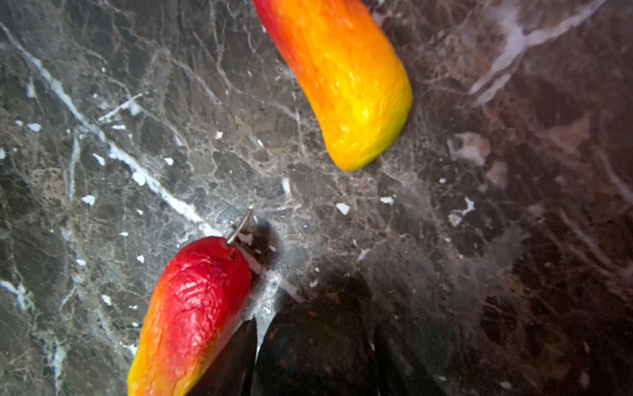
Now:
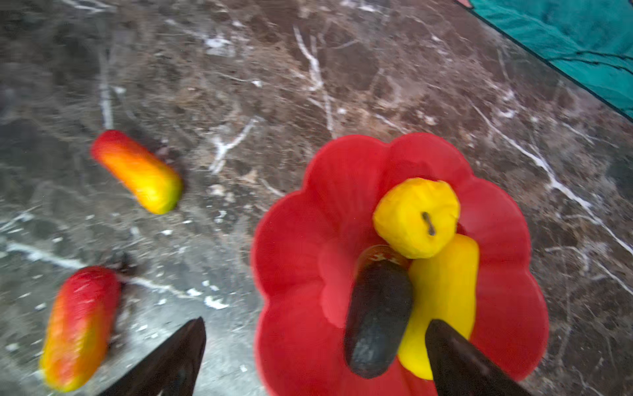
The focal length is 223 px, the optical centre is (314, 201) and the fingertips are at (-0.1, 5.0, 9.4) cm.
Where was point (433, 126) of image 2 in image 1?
out of view
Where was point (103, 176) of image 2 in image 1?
[251, 56]
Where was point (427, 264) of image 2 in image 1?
out of view
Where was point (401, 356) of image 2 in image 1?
out of view
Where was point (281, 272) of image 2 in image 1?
out of view
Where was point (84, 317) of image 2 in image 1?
[190, 340]
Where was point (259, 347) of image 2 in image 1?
out of view
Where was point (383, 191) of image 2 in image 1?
out of view
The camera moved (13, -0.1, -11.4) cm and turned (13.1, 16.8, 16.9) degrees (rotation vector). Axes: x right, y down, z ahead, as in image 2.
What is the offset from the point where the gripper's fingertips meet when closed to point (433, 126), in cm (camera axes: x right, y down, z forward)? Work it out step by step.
Match in image 1: out of view, so can't triangulate
Depth by eye ≈ 26.8 cm
Right of the camera ≈ 14.3 cm
Down from the camera ≈ -8.5 cm
Offset = (right, down, depth) - fingertips = (14.3, -8.5, 26.8) - (-0.1, 5.0, 9.4) = (14.4, -13.5, 17.4) cm
Between the fingers? no
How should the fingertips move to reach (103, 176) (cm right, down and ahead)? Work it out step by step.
Match in image 1: (251, 56)
Lens distortion: small
With the camera's turn undone = (251, 56) rotated by (-13.1, -16.8, -16.9) degrees = (148, 138)
Shift in x = 148 - 103 = 45 px
Pixels from centre = 148 - 314 = -166 px
Depth = (focal length · move right - pixels from centre · move ahead) / shift = (223 · 13 - (-166) · (-11.4)) / 45 = (2899 - 1892.4) / 45 = 1006.6 / 45 = 22.4 cm
Right of the camera = (x - centre x) · depth / focal length = (103 - 314) · 22.4 / 223 = -21.2 cm
Down from the camera = (y - centre y) · depth / focal length = (176 - 201) · 22.4 / 223 = -2.5 cm
Offset = (right, down, depth) - fingertips = (-21.2, -2.5, 22.4) - (-0.1, 5.0, 9.4) = (-21.1, -7.5, 13.0) cm
Between the fingers? no
